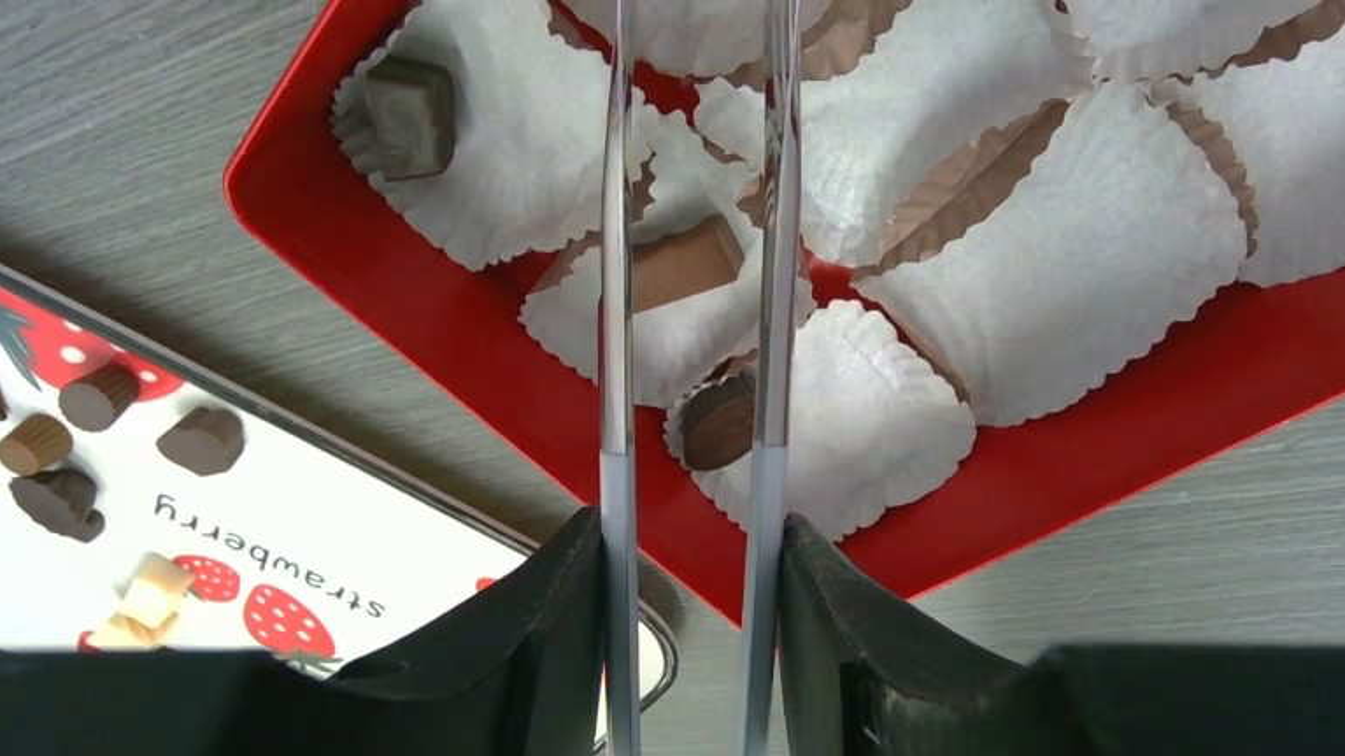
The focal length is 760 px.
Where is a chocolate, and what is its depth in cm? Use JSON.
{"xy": [411, 86], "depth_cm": 18.7}
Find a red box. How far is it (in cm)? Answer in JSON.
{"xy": [1284, 346], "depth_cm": 17.7}
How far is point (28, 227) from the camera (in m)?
0.256
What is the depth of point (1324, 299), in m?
0.180
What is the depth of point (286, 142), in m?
0.180
